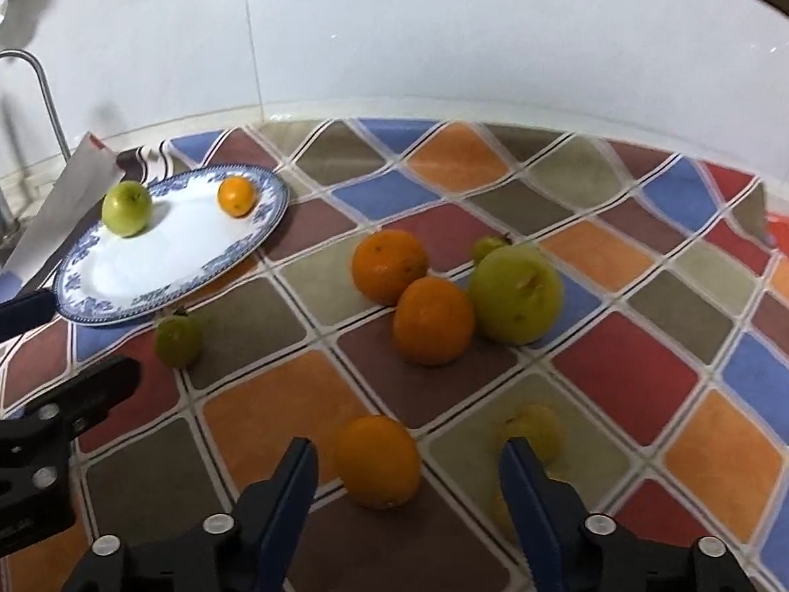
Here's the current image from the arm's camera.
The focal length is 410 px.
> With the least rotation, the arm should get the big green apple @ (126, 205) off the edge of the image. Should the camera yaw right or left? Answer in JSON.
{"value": "right"}
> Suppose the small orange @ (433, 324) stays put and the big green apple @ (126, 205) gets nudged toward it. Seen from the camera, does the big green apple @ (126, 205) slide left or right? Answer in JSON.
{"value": "right"}
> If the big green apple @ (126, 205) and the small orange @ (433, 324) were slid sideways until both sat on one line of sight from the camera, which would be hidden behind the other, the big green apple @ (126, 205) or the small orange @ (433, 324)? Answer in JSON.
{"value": "the big green apple"}
